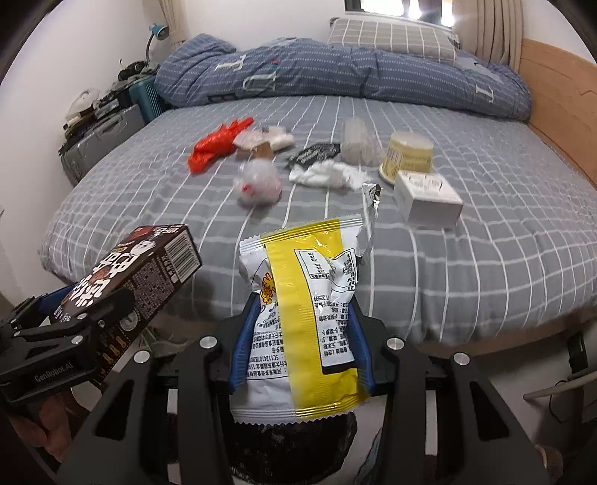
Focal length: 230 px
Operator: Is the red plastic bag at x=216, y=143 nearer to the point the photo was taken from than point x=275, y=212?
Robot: No.
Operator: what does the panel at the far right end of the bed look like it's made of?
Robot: Light brown wood
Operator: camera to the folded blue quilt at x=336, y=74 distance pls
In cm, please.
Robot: Roughly 68.1 centimetres.
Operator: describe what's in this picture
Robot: A black gripper holds a yellow and white packet in front of a bed scattered with small items, while a second gripper at the left is at a dark brown printed box.
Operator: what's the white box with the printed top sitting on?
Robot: It's sitting on the grey checked bed cover.
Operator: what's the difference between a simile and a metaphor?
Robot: A simile compares things using words like "like" or "as", while a metaphor says one thing is another.
